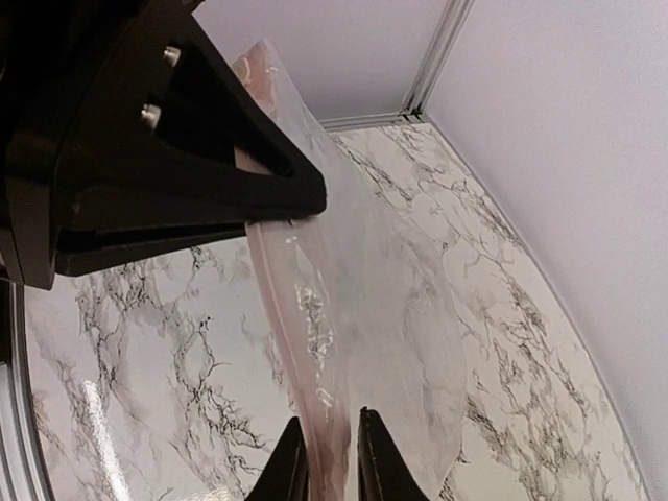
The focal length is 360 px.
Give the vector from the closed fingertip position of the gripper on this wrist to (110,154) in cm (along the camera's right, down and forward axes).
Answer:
(-3.5, -6.6, -4.6)

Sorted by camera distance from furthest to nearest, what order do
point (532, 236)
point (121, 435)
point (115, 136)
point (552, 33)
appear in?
point (532, 236) > point (552, 33) > point (121, 435) > point (115, 136)

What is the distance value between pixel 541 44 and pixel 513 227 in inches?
12.22

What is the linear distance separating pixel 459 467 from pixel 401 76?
0.65 metres

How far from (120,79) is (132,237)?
40mm

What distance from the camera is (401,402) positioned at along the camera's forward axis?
1.177 ft

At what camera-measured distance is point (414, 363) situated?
387mm

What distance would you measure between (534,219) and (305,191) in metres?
0.55

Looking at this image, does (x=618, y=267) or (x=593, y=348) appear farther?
(x=593, y=348)

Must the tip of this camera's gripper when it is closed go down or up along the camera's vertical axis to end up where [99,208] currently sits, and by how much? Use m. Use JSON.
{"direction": "up", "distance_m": 0.058}

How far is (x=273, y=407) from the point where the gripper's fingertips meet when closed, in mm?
269

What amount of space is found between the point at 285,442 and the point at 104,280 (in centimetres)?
37.8

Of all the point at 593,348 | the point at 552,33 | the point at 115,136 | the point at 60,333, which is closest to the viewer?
the point at 115,136

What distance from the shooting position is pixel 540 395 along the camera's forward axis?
15.38 inches

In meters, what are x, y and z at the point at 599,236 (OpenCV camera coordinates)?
(0.402, -0.017, 0.421)

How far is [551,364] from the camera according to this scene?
16.46 inches

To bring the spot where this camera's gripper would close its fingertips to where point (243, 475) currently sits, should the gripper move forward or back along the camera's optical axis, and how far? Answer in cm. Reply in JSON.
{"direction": "forward", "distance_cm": 19.7}

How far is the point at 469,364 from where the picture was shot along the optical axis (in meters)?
0.40

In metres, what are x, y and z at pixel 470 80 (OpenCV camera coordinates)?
(0.263, -0.302, 0.569)

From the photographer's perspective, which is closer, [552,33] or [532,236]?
[552,33]

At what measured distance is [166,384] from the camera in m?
0.32

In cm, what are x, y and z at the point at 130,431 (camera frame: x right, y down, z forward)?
(-19.1, 18.1, 28.7)

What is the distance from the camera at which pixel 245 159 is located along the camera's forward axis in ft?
0.33

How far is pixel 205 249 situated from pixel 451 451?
36.7 centimetres

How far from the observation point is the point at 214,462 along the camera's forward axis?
0.954ft

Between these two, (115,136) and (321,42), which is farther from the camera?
(321,42)

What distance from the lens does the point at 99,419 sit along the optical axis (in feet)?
0.93
